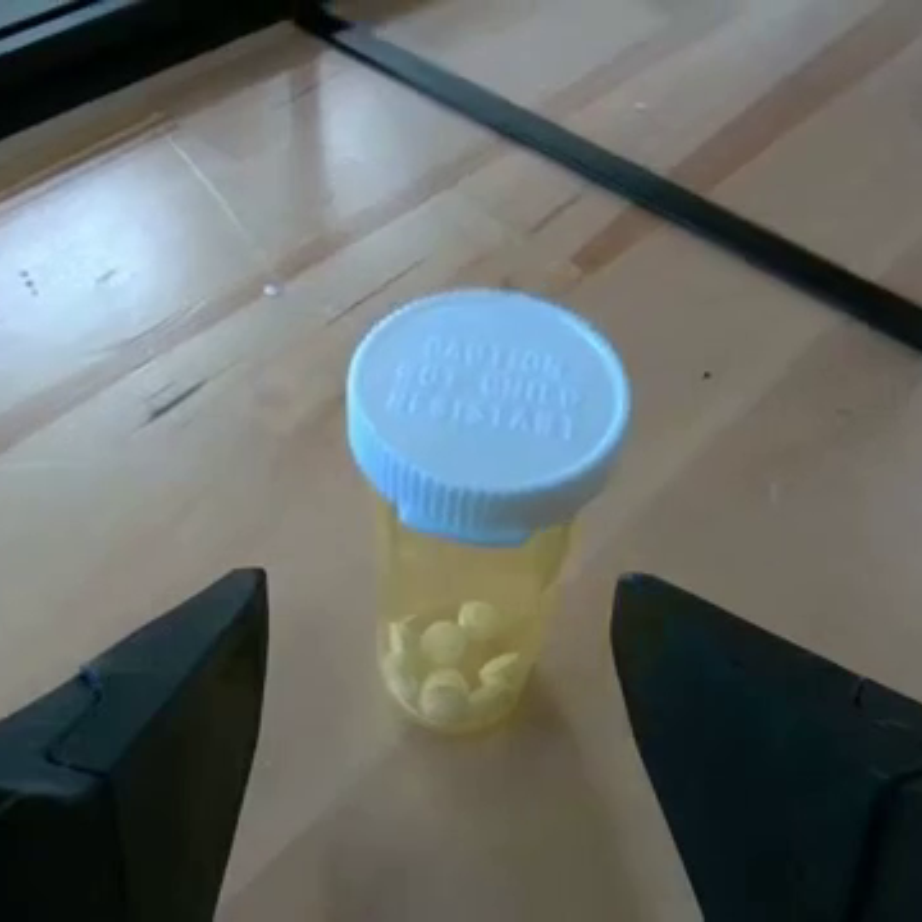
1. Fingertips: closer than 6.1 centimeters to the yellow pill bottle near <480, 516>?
Yes.
